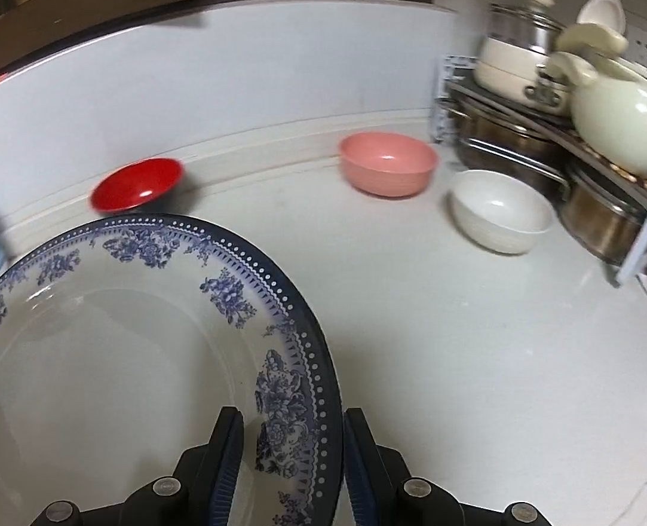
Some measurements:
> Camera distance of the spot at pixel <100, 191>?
approximately 39.4 cm
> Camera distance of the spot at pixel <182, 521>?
approximately 5.9 cm
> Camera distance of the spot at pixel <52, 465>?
approximately 10.3 cm
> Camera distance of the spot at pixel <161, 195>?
approximately 36.6 cm
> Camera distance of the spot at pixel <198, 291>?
approximately 15.0 cm
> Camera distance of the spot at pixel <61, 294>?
approximately 15.4 cm
